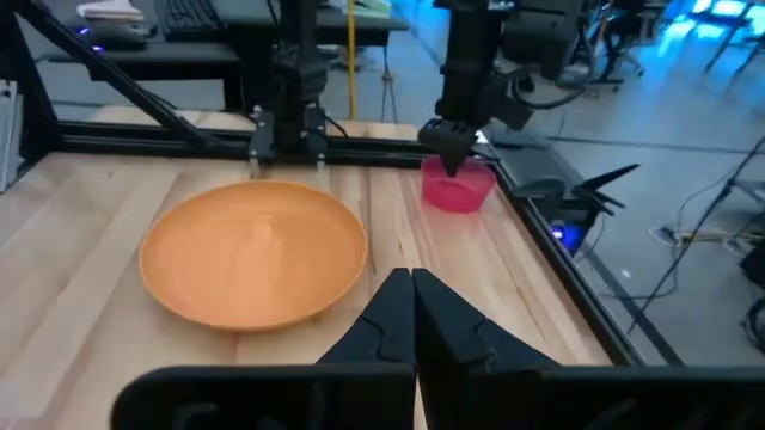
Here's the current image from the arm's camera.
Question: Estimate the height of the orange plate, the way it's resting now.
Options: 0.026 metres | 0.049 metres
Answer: 0.026 metres

